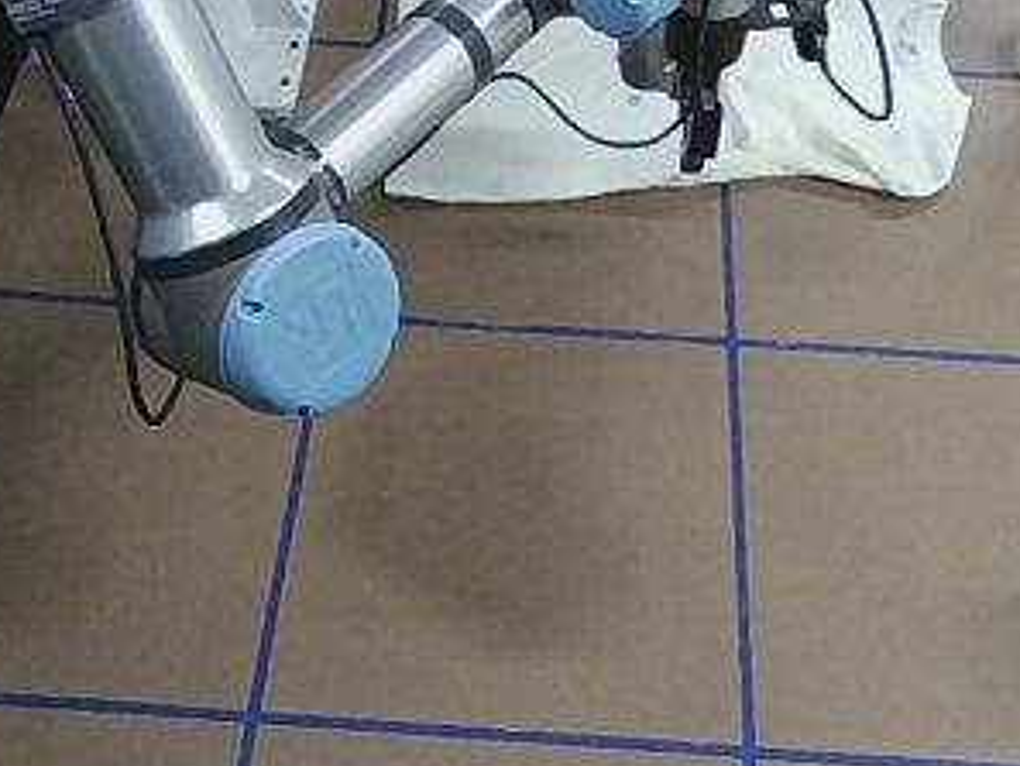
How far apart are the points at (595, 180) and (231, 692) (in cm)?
64.7
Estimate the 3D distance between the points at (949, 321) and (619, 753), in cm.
55.4
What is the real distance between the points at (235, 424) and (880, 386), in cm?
61.1
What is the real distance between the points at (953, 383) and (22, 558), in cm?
86.9
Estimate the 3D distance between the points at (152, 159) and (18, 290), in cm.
65.1
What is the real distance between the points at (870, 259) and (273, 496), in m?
0.65
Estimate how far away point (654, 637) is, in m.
1.06
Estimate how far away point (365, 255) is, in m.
0.73
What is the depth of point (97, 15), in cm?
64.6
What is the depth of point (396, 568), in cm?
109.7
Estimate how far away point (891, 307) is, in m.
1.26
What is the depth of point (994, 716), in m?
1.02
